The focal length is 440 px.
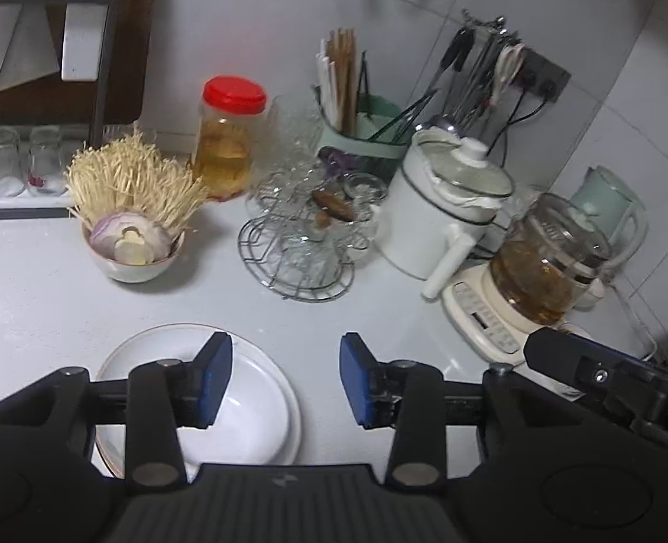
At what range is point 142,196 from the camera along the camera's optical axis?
0.458m

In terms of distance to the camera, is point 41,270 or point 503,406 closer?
point 503,406

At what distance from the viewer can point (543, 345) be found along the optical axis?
0.165 meters

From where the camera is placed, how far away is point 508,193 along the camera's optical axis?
0.606m

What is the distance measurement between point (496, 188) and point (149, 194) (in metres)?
0.466

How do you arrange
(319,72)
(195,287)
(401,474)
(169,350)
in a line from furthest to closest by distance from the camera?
(319,72) > (195,287) > (169,350) > (401,474)

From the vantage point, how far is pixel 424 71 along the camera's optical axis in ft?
2.430

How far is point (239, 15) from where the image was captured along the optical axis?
21.54 inches

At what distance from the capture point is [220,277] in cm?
55.0

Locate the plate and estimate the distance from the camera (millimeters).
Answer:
(146, 348), 393 millimeters

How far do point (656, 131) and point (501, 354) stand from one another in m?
0.802

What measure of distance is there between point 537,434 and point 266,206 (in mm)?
535

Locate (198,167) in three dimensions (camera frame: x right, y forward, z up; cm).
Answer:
(-19.8, 62.0, 15.3)

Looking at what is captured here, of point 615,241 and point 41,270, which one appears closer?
point 41,270

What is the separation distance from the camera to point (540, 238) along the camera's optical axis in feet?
1.919

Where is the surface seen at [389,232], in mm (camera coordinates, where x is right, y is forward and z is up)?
(87, 687, 61)

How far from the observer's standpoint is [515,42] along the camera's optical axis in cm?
62.6

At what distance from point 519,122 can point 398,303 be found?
59.4 centimetres
